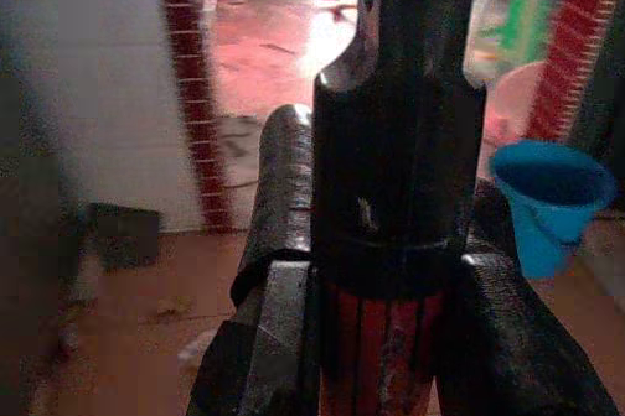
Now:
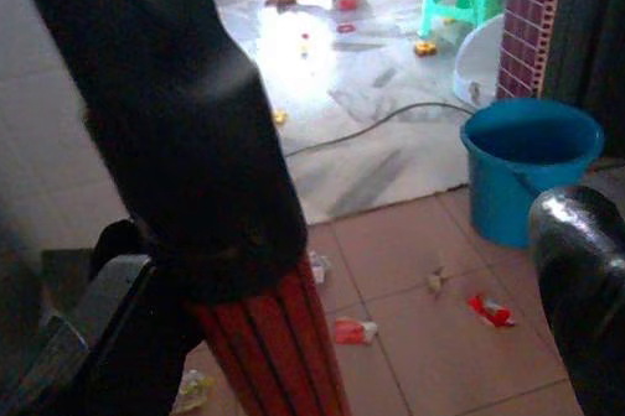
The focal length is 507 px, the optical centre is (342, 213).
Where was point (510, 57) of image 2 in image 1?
[542, 102]
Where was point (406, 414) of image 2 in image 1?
hidden
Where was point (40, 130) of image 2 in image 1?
[113, 95]
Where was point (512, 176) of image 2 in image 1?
[527, 210]
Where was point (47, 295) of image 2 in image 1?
[88, 242]
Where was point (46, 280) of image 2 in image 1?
[88, 229]
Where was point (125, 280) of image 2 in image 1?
on the gripper
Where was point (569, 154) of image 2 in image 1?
[581, 200]
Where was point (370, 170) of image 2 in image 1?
hidden
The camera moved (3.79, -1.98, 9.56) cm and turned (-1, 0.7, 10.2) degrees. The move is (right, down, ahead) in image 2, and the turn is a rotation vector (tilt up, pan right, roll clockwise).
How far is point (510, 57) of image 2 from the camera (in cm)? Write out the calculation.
Match in image 1: (542, 102)
Lens distortion: small
With the camera's turn undone = (542, 102) rotated by (1, -0.7, -10.2) degrees = (512, 60)
Disparity in y = 60 - 57 = 3 px, too small to triangulate
Depth ≈ 126.0 cm
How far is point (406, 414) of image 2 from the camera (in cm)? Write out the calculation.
Match in image 1: hidden, so can't triangulate
Depth ≈ 84.6 cm
